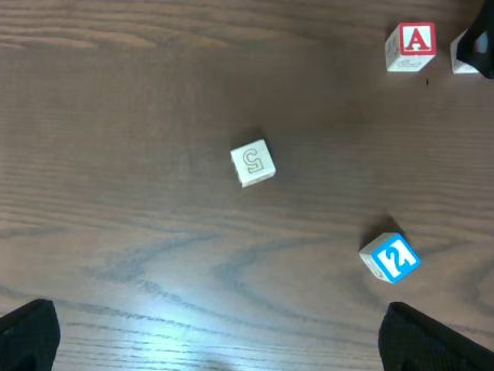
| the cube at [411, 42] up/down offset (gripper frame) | Up: 58 mm |
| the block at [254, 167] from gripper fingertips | 208 mm |
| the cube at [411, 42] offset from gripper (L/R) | Right: 165 mm |
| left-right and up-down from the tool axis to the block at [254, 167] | Right: 33 mm; down: 36 mm |
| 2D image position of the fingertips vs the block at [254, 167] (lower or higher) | Lower |
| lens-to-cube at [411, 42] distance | 293 mm |
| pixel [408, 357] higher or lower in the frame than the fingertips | Lower |
